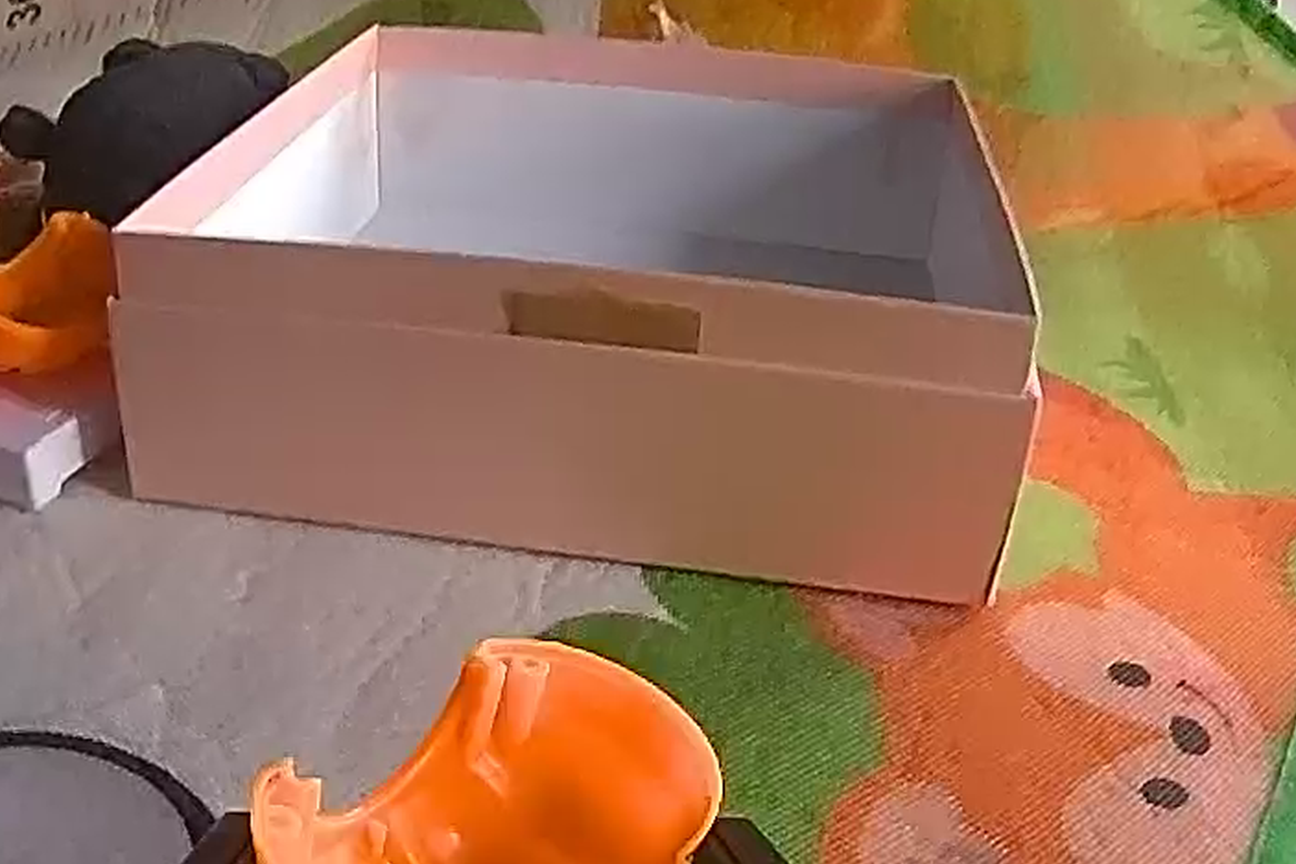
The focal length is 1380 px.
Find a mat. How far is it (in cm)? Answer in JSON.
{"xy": [131, 640], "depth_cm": 27.7}
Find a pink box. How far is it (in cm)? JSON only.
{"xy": [570, 365], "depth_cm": 27.4}
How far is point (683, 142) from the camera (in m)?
0.432
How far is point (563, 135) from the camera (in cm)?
43.8
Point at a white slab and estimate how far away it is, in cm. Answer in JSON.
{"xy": [26, 446], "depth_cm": 30.8}
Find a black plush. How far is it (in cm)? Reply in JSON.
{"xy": [146, 116], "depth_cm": 39.4}
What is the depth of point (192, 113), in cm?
39.7
